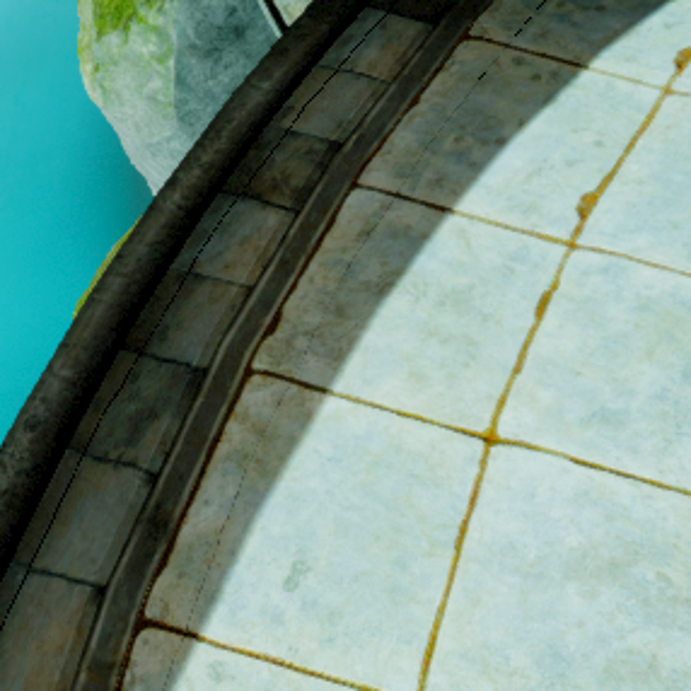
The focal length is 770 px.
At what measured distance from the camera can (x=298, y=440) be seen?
299cm

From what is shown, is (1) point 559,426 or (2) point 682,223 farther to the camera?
(2) point 682,223

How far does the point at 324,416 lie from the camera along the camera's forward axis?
300cm

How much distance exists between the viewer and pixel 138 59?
569 cm

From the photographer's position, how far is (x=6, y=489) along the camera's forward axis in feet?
10.8

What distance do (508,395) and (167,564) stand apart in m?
1.39

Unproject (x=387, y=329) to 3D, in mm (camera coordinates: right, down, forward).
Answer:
(171, -77, 3075)

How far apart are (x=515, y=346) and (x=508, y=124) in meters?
1.11

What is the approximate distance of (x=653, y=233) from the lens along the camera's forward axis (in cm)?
285

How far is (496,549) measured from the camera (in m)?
2.54

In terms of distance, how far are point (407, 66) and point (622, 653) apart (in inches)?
108

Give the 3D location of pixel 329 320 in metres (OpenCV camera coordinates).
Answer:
(-0.06, -0.12, 3.20)

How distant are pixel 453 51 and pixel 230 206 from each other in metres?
1.33

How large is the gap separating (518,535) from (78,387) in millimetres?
1965

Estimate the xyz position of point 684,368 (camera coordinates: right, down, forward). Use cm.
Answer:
(114, 7, 258)

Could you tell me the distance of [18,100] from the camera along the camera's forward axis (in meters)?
36.3

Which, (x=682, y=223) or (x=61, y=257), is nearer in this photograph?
(x=682, y=223)

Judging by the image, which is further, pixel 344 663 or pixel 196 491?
pixel 196 491

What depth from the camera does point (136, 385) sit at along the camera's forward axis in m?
3.41

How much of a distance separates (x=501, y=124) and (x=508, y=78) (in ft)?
0.93

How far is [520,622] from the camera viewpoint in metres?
2.42

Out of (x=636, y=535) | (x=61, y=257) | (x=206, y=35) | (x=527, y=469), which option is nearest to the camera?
(x=636, y=535)

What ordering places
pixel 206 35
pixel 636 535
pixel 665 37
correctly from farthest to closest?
pixel 206 35
pixel 665 37
pixel 636 535
